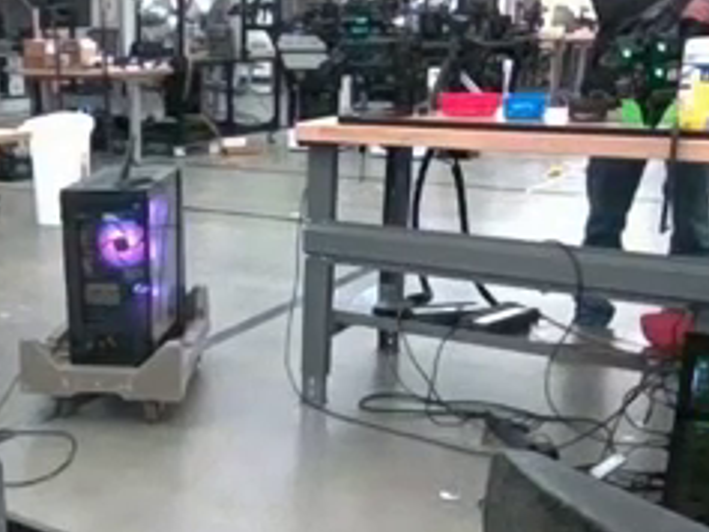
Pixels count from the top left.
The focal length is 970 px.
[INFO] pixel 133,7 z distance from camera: 15.7ft
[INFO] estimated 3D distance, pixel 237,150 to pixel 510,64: 8.9ft
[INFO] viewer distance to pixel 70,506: 6.4ft
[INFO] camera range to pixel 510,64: 8.6ft
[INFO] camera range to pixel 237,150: 16.9ft
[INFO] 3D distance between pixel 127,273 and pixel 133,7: 8.9ft
